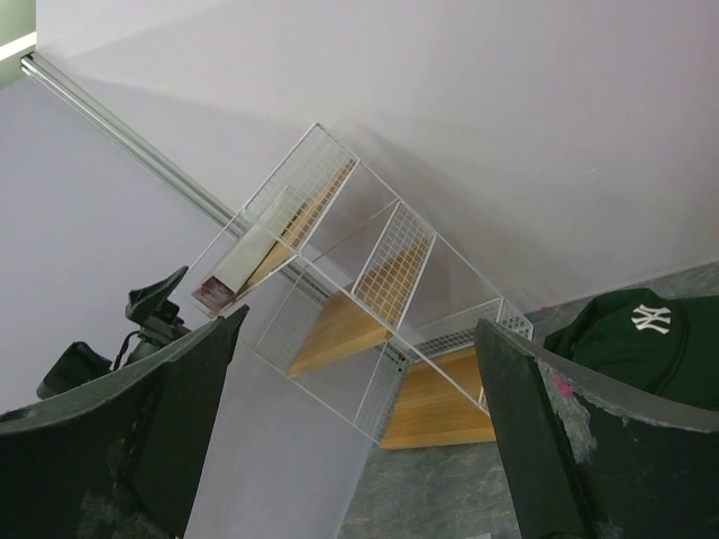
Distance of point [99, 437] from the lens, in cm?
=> 7.4 centimeters
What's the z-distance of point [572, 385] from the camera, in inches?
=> 3.5 inches
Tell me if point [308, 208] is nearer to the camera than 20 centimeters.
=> no
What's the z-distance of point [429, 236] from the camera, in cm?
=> 69.3 centimeters
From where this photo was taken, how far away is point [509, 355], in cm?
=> 12.0 centimeters
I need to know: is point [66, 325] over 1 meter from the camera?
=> no
